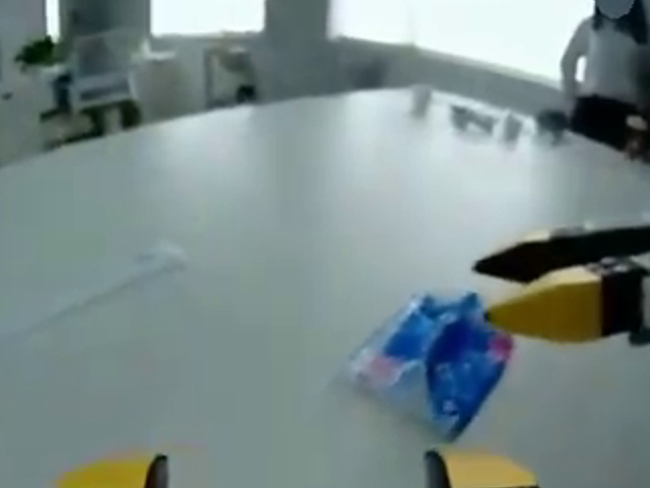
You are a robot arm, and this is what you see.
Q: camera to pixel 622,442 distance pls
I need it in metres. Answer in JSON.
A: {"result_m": 0.272}
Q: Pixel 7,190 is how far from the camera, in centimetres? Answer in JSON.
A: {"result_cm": 61.9}
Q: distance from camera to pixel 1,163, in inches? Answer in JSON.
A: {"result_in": 87.3}
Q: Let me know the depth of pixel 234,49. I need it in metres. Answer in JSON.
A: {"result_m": 2.761}
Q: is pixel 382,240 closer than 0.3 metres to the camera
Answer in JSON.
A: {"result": false}
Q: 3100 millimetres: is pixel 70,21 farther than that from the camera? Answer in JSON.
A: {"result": true}
